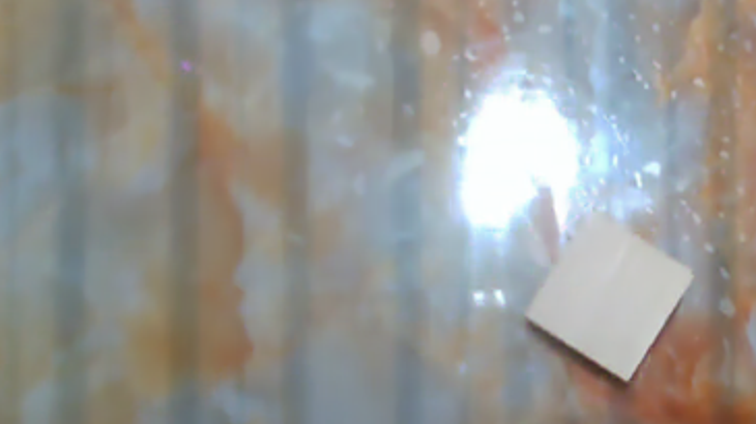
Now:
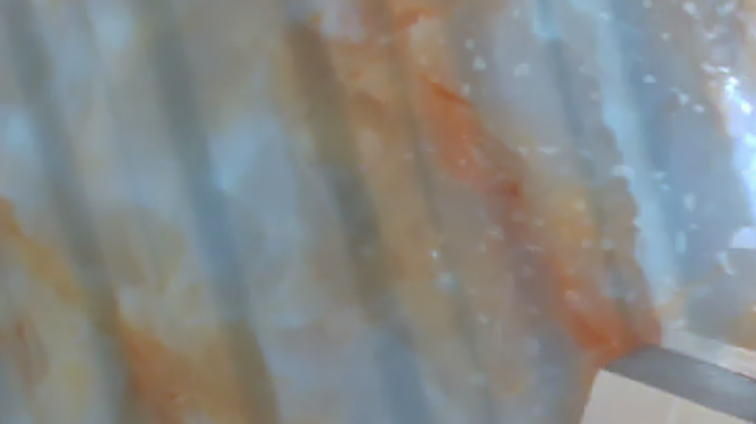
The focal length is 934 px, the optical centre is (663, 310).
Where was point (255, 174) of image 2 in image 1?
[340, 36]
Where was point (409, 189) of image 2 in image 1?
[448, 78]
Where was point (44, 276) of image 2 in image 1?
[143, 56]
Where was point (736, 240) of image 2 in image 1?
[648, 168]
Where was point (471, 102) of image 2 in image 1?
[506, 38]
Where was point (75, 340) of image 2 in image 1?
[156, 108]
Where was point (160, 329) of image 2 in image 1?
[232, 119]
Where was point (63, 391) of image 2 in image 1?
[133, 142]
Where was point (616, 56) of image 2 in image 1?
[604, 40]
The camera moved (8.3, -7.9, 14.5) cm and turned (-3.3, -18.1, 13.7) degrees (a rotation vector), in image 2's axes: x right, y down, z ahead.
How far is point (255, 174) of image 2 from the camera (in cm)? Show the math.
In image 1: (340, 36)
Lens distortion: small
Without the rotation = (340, 36) rotated by (3.3, 18.1, -13.7) degrees = (584, 43)
Disparity in x = 584 − 255 = 329 px
Pixels from centre = 584 − 663 = -79 px
Depth = (focal length × move right − pixels from centre × move ahead) / disparity = (934 × 8.3 − (-79) × 14.5) / 329 = (7752.2 − (-1145.5)) / 329 = 8897.7 / 329 = 27.0 cm
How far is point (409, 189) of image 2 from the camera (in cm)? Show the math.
In image 1: (448, 78)
Lens distortion: small
Without the rotation = (448, 78) rotated by (3.3, 18.1, -13.7) degrees = (689, 50)
Disparity in x = 689 − 409 = 280 px
Pixels from centre = 689 − 663 = 26 px
Depth = (focal length × move right − pixels from centre × move ahead) / disparity = (934 × 8.3 − 26 × 14.5) / 280 = (7752.2 − 377) / 280 = 7375.2 / 280 = 26.3 cm
